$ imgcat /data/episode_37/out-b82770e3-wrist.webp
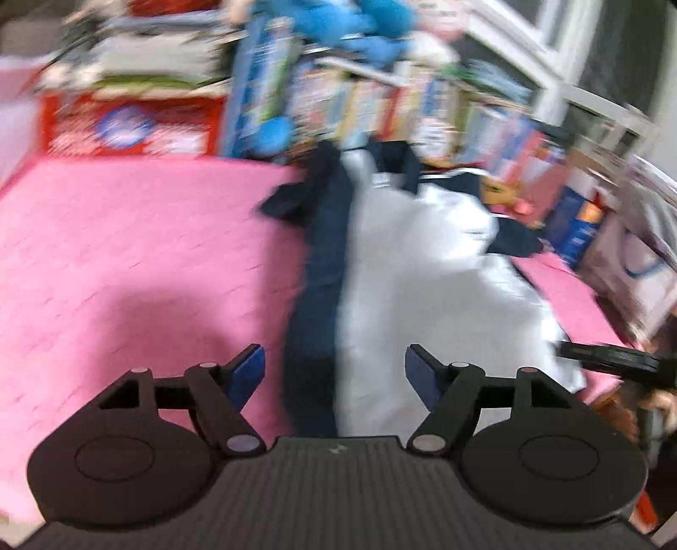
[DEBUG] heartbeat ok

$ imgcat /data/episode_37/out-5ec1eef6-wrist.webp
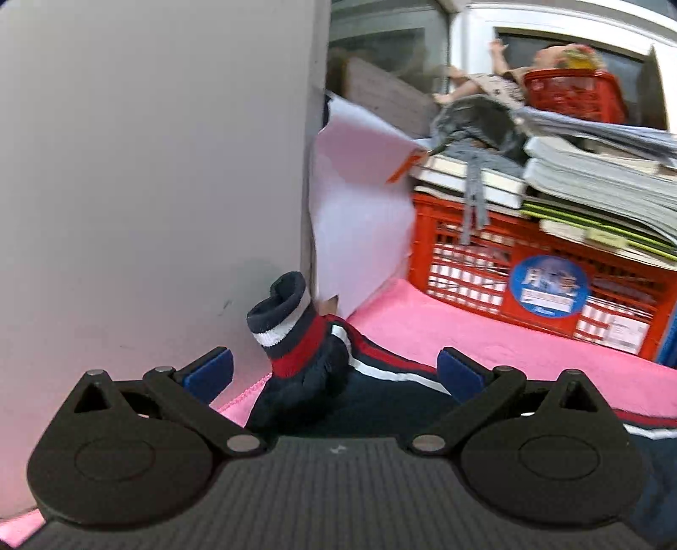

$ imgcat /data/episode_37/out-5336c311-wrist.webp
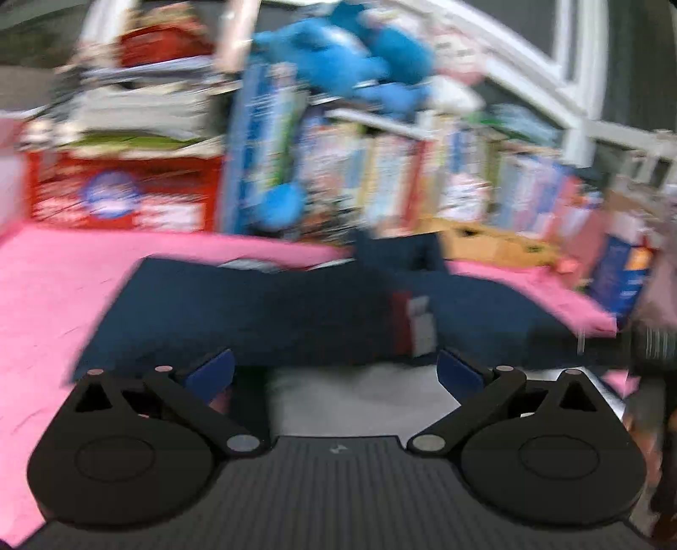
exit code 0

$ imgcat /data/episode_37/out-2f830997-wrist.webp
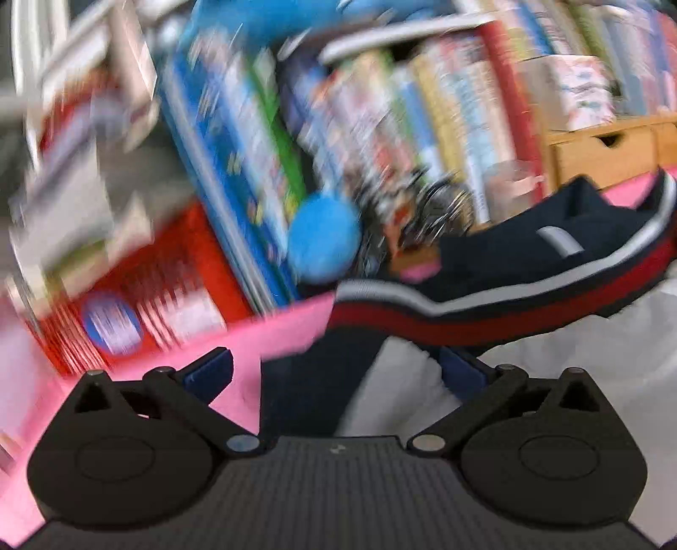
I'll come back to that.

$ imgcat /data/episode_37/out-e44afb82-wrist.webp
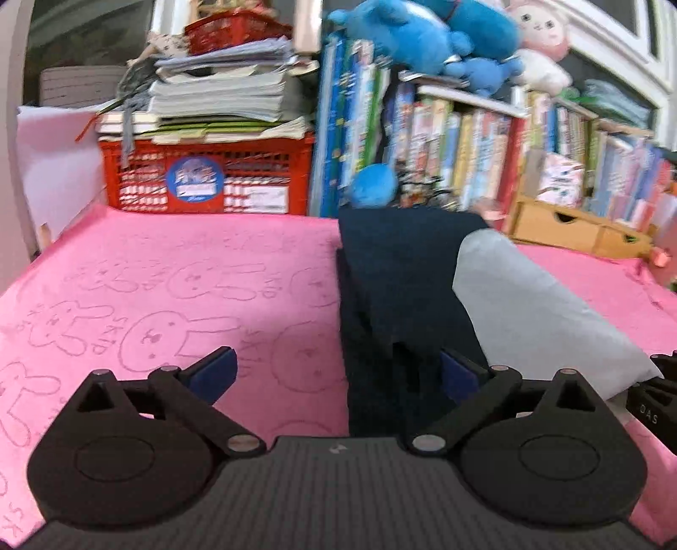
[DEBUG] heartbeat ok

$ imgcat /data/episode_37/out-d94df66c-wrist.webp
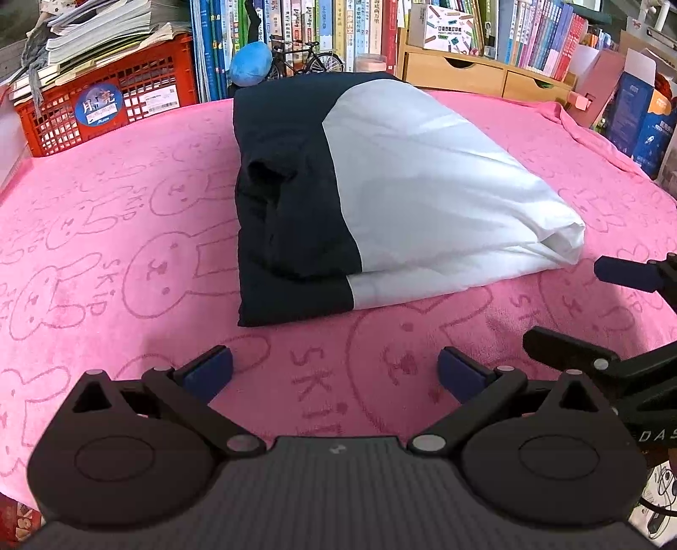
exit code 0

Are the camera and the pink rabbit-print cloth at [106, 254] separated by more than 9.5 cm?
Yes.
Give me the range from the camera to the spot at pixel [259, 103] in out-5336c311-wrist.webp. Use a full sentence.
The spot at pixel [259, 103] in out-5336c311-wrist.webp has a depth from the camera of 41.0 cm.
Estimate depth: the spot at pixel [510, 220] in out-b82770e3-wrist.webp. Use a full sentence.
The z-distance from the camera to the spot at pixel [510, 220] in out-b82770e3-wrist.webp is 66.5 cm.
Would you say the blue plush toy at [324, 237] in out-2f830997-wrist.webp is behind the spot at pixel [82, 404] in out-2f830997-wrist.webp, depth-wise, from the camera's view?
Yes.
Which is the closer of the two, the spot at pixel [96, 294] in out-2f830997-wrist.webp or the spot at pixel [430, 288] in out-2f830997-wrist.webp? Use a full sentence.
Looking at the spot at pixel [96, 294] in out-2f830997-wrist.webp and the spot at pixel [430, 288] in out-2f830997-wrist.webp, the camera sits closer to the spot at pixel [430, 288] in out-2f830997-wrist.webp.
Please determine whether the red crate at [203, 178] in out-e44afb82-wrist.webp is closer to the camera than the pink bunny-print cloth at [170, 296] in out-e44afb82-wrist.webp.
No.
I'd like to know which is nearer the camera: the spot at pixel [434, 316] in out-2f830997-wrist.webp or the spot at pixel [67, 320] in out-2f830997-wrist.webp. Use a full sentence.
Comparing the spot at pixel [434, 316] in out-2f830997-wrist.webp with the spot at pixel [67, 320] in out-2f830997-wrist.webp, the nearer to the camera is the spot at pixel [434, 316] in out-2f830997-wrist.webp.
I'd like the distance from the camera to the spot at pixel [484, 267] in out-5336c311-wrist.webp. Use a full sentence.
The distance between the lens and the spot at pixel [484, 267] in out-5336c311-wrist.webp is 62.5 cm.
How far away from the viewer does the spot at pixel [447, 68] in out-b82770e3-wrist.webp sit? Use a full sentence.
The depth of the spot at pixel [447, 68] in out-b82770e3-wrist.webp is 61.2 cm.
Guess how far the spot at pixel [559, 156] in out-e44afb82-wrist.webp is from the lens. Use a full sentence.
From where the picture was taken, the spot at pixel [559, 156] in out-e44afb82-wrist.webp is about 43.4 cm away.
